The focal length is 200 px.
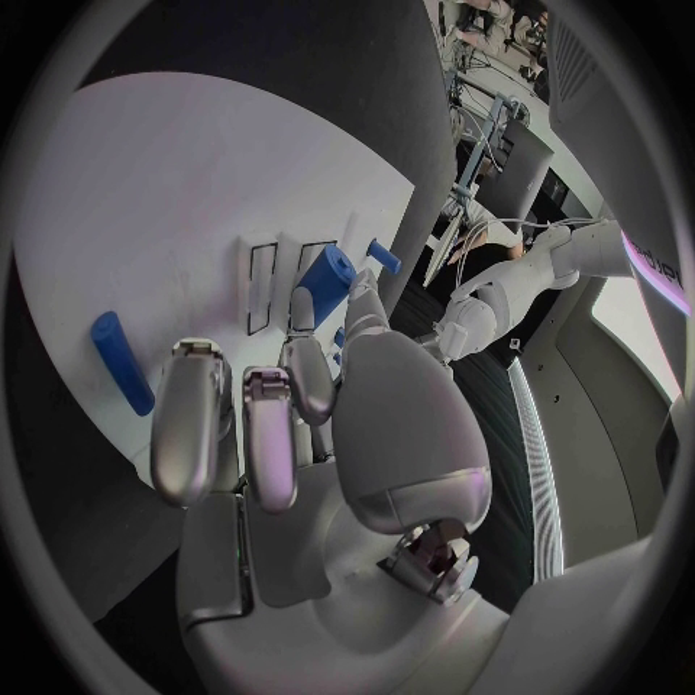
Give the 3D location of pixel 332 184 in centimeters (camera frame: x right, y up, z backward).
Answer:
(-0.8, 10.3, -13.4)

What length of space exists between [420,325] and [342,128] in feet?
5.941

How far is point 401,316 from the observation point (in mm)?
1694

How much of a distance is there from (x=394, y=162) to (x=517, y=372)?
304.5 centimetres

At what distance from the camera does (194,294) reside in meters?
0.090

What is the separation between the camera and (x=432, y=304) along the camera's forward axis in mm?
2188

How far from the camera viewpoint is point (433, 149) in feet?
0.817

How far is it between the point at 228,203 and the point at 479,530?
1.430 meters

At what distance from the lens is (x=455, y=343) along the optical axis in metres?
0.303

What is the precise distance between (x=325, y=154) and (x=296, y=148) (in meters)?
0.027

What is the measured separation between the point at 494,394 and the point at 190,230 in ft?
7.857

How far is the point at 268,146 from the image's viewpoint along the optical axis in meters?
0.080

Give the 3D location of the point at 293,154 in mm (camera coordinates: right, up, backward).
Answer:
(-30, 93, -94)

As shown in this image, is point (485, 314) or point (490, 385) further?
point (490, 385)

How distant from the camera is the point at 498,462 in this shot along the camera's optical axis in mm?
1121

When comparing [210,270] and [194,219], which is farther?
[210,270]

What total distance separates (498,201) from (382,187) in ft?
4.486

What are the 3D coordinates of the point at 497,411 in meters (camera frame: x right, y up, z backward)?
(1.537, -0.518, -1.530)

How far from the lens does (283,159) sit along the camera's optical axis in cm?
9.1

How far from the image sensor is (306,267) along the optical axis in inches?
5.37

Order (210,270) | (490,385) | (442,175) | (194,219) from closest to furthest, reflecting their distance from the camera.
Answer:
1. (194,219)
2. (210,270)
3. (442,175)
4. (490,385)

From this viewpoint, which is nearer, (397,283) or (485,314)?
(485,314)

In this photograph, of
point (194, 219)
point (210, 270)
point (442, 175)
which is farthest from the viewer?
point (442, 175)
